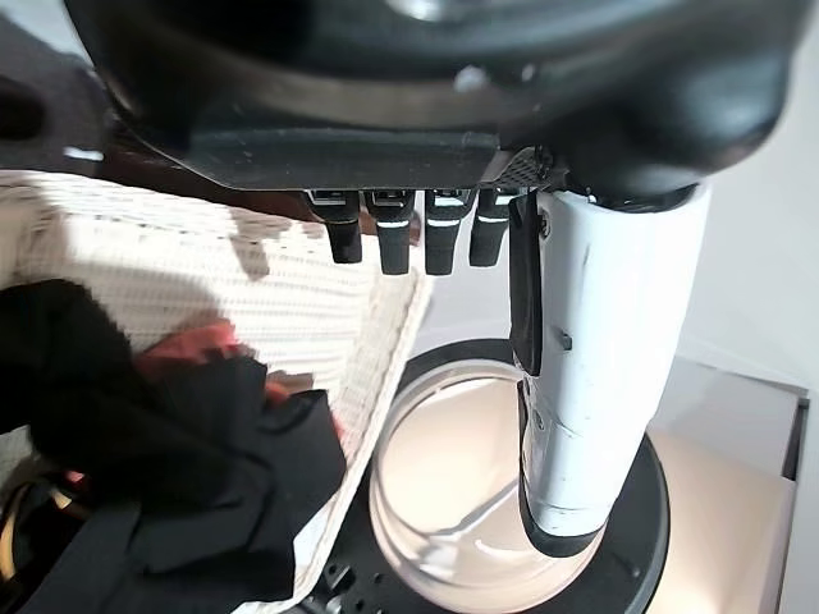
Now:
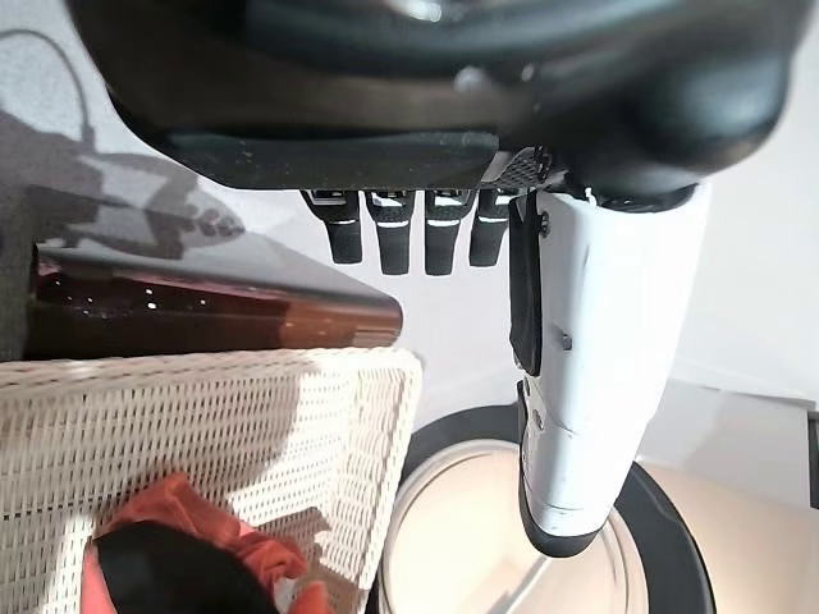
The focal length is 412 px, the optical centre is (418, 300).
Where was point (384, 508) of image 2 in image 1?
[385, 395]
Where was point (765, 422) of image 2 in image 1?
[756, 402]
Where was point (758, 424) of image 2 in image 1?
[748, 402]
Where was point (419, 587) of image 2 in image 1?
[407, 482]
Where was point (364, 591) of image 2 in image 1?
[359, 466]
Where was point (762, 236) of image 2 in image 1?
[787, 220]
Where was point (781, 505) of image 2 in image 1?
[754, 472]
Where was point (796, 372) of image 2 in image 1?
[796, 360]
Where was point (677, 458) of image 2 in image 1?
[663, 422]
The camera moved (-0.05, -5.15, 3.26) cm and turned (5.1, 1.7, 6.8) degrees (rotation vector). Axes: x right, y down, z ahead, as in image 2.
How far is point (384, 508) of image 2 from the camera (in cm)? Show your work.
In image 1: (385, 395)
Lens distortion: small
Without the rotation = (385, 395) rotated by (-5.1, -1.7, -6.8) degrees = (386, 439)
Disparity in y = 439 − 508 = -69 px
Pixels from centre = 439 − 300 = 139 px
Depth = (focal length × move down − pixels from centre × move ahead) ÷ disparity = (412 × (-5.15) − 139 × 3.26) ÷ (-69) = (-2121.8 − 453.14) ÷ (-69) = -2574.94 ÷ (-69) = 37.3 cm
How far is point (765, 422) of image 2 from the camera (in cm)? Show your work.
In image 1: (756, 402)
Lens distortion: small
Without the rotation = (756, 402) rotated by (-5.1, -1.7, -6.8) degrees = (755, 398)
Disparity in y = 398 − 422 = -24 px
Pixels from centre = 398 − 300 = 98 px
Depth = (focal length × move down − pixels from centre × move ahead) ÷ disparity = (412 × (-5.15) − 98 × 3.26) ÷ (-24) = (-2121.8 − 319.48) ÷ (-24) = -2441.28 ÷ (-24) = 101.7 cm
